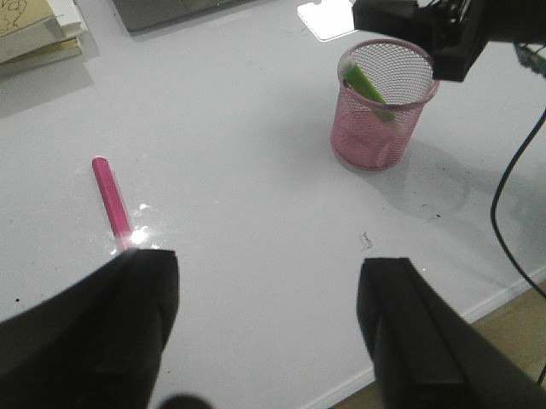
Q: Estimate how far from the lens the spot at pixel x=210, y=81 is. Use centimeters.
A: 50.5 cm
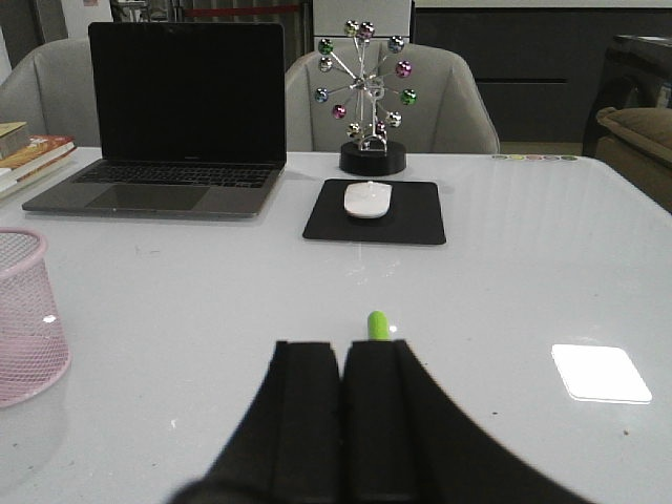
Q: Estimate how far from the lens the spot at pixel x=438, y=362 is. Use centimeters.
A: 39.4 cm
